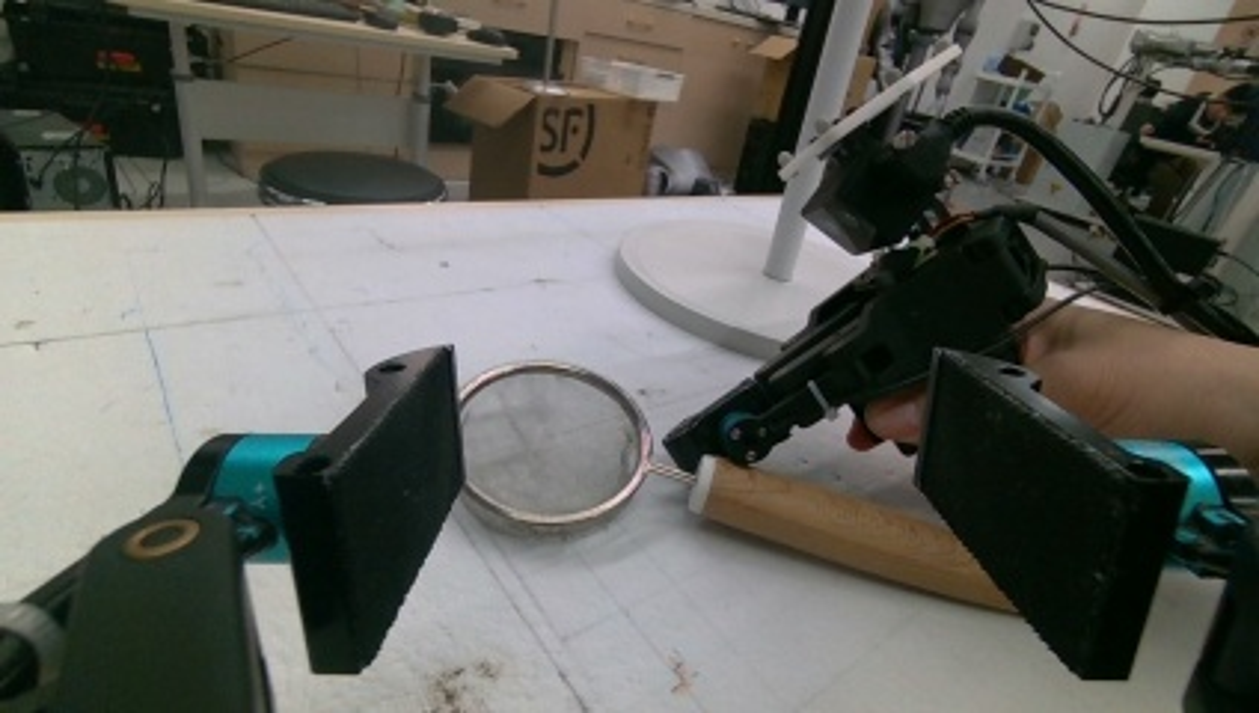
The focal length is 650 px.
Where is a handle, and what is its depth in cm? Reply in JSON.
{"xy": [832, 527], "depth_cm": 20.9}
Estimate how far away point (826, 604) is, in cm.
20.2
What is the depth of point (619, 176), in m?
2.06
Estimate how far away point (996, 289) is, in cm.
20.2
